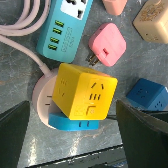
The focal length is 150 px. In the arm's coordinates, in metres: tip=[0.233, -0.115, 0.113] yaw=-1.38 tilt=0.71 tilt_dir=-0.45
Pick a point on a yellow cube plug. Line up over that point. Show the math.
Yellow cube plug: pixel (84, 90)
Where the gripper would land: (47, 81)
Error right in the image ≈ 0.025 m
Error up in the image ≈ 0.002 m
Image right, in the arm's axes = (cos(yaw), sin(yaw)) = (cos(-1.38), sin(-1.38)) = (0.190, -0.982)
Image up, in the arm's axes = (-sin(yaw), cos(yaw)) = (0.982, 0.190)
Move = error right · image right + error up · image up = 0.025 · (0.190, -0.982) + 0.002 · (0.982, 0.190) = (0.007, -0.024) m
New position = tip + move = (0.233, -0.115) + (0.007, -0.024) = (0.240, -0.139) m
Distance to move = √(0.007² + (-0.024)²) = 0.025 m
Lined up before the move (within 0.02 m)? 0.025 ≥ 0.02, so no
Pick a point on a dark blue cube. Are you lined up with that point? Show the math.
Dark blue cube: pixel (147, 94)
Where the gripper would land: (47, 81)
Error right in the image ≈ 0.208 m
Error up in the image ≈ -0.056 m
Image right, in the arm's axes = (cos(yaw), sin(yaw)) = (cos(-1.38), sin(-1.38)) = (0.190, -0.982)
Image up, in the arm's axes = (-sin(yaw), cos(yaw)) = (0.982, 0.190)
Move = error right · image right + error up · image up = 0.208 · (0.190, -0.982) + (-0.056) · (0.982, 0.190) = (-0.015, -0.215) m
New position = tip + move = (0.233, -0.115) + (-0.015, -0.215) = (0.218, -0.330) m
Distance to move = √((-0.015)² + (-0.215)²) = 0.216 m
Lined up (within 0.02 m)? 0.216 ≥ 0.02, so no
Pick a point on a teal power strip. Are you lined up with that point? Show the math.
Teal power strip: pixel (65, 28)
Where the gripper would land: (47, 81)
Error right in the image ≈ 0.027 m
Error up in the image ≈ 0.071 m
Image right, in the arm's axes = (cos(yaw), sin(yaw)) = (cos(-1.38), sin(-1.38)) = (0.190, -0.982)
Image up, in the arm's axes = (-sin(yaw), cos(yaw)) = (0.982, 0.190)
Move = error right · image right + error up · image up = 0.027 · (0.190, -0.982) + 0.071 · (0.982, 0.190) = (0.075, -0.013) m
New position = tip + move = (0.233, -0.115) + (0.075, -0.013) = (0.308, -0.128) m
Distance to move = √(0.075² + (-0.013)²) = 0.076 m
Lined up (within 0.02 m)? 0.076 ≥ 0.02, so no
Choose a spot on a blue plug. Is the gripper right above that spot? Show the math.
Blue plug: pixel (73, 124)
Where the gripper would land: (47, 81)
Error right in the image ≈ 0.013 m
Error up in the image ≈ -0.042 m
Image right, in the arm's axes = (cos(yaw), sin(yaw)) = (cos(-1.38), sin(-1.38)) = (0.190, -0.982)
Image up, in the arm's axes = (-sin(yaw), cos(yaw)) = (0.982, 0.190)
Move = error right · image right + error up · image up = 0.013 · (0.190, -0.982) + (-0.042) · (0.982, 0.190) = (-0.039, -0.021) m
New position = tip + move = (0.233, -0.115) + (-0.039, -0.021) = (0.194, -0.136) m
Distance to move = √((-0.039)² + (-0.021)²) = 0.044 m
Lined up (within 0.02 m)? 0.044 ≥ 0.02, so no
